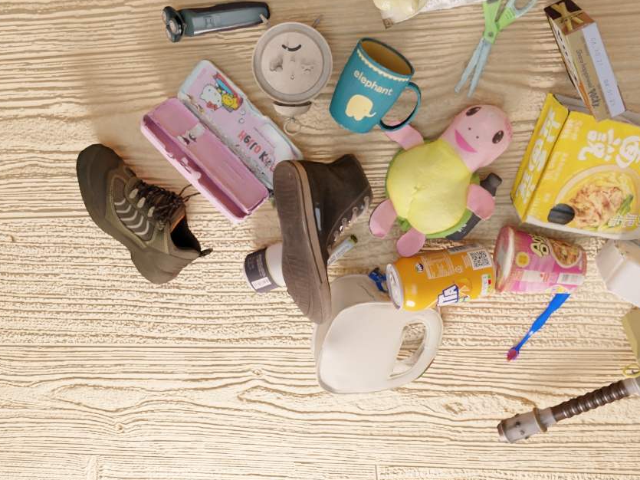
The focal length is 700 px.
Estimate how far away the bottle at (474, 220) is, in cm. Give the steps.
Edge pixels: (496, 174), (455, 241)
True size across the line of sight: about 11.1 cm
Size in pixels = sqrt((496 - 455)^2 + (241 - 174)^2) = 79 px
Distance from the camera = focal length * true size / size in pixels = 700 * 11.1 / 79 = 98.4 cm
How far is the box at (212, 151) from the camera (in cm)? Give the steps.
Edge pixels: (169, 98), (267, 199)
True size across the line of sight: about 19.8 cm
Size in pixels = sqrt((267 - 169)^2 + (199 - 98)^2) = 141 px
Distance from the camera = focal length * true size / size in pixels = 700 * 19.8 / 141 = 98.3 cm
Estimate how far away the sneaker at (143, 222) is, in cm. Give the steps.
Edge pixels: (84, 149), (188, 264)
True size across the line of sight: about 22.8 cm
Size in pixels = sqrt((188 - 84)^2 + (264 - 149)^2) = 155 px
Distance from the camera = focal length * true size / size in pixels = 700 * 22.8 / 155 = 103.0 cm
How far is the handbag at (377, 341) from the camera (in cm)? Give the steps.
Edge pixels: (312, 334), (442, 334)
True size across the line of sight: about 20.2 cm
Size in pixels = 442 - 312 = 130 px
Distance from the camera = focal length * true size / size in pixels = 700 * 20.2 / 130 = 108.8 cm
